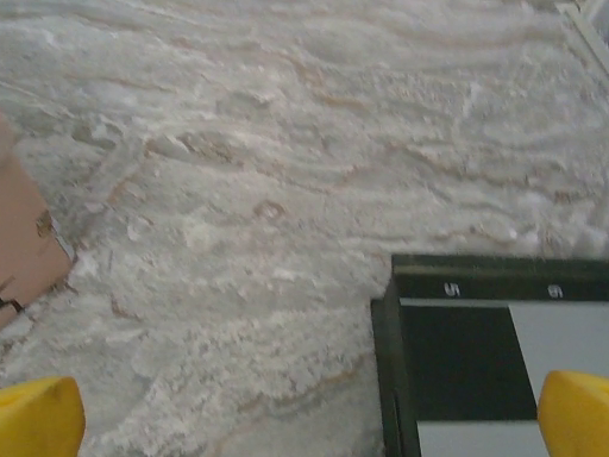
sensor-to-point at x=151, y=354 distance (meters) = 0.186
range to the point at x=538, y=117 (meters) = 0.288
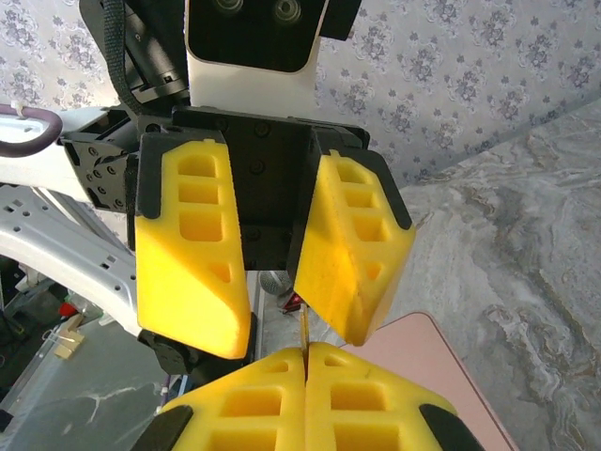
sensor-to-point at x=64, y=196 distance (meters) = 0.384
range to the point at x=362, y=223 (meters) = 0.110
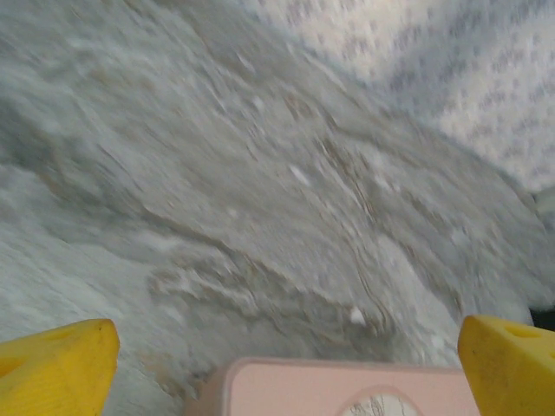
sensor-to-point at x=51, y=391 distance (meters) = 0.070
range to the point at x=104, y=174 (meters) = 0.298
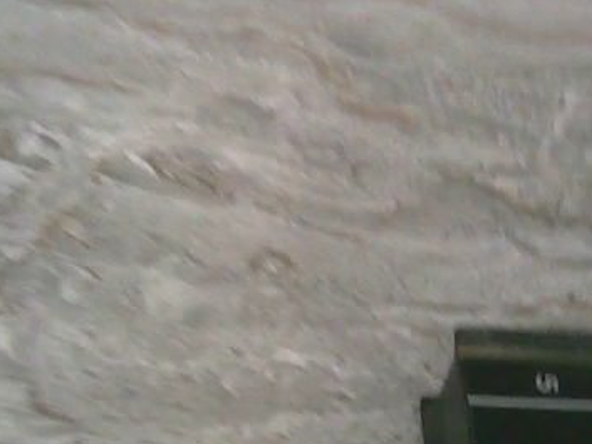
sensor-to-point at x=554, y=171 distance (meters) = 0.260
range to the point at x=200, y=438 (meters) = 0.179
